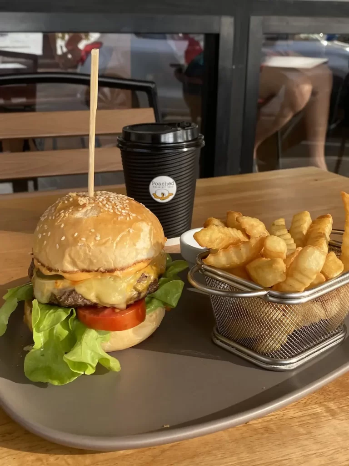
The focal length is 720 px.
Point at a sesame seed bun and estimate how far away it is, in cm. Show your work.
Location: (118, 336)
Edges: (25, 322), (153, 331)
Size in the image = √((153 − 25)² + (331 − 322)²) = 128 px
Actual size ≈ 10.2 cm
Depth = focal length × actual size / size in the image = 720 × 10.2 / 128 = 57.4 cm
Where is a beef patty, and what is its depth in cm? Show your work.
Location: (78, 298)
Edges: (31, 278), (155, 291)
Size in the image = √((155 − 31)² + (291 − 278)²) = 125 px
Actual size ≈ 10.0 cm
Depth = focal length × actual size / size in the image = 720 × 10.0 / 125 = 57.6 cm
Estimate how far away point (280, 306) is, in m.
0.53
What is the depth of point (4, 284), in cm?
67.9
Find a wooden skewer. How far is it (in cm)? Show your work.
Location: (92, 121)
Edges: (90, 196), (94, 48)
Size in the image = √((94 − 90)² + (196 − 48)²) = 148 px
Actual size ≈ 12.0 cm
Depth = focal length × actual size / size in the image = 720 × 12.0 / 148 = 58.4 cm
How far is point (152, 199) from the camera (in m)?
0.74
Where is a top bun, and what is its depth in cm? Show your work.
Location: (96, 235)
Edges: (34, 240), (162, 231)
Size in the image = √((162 − 34)² + (240 − 231)²) = 128 px
Actual size ≈ 10.4 cm
Depth = focal length × actual size / size in the image = 720 × 10.4 / 128 = 58.5 cm
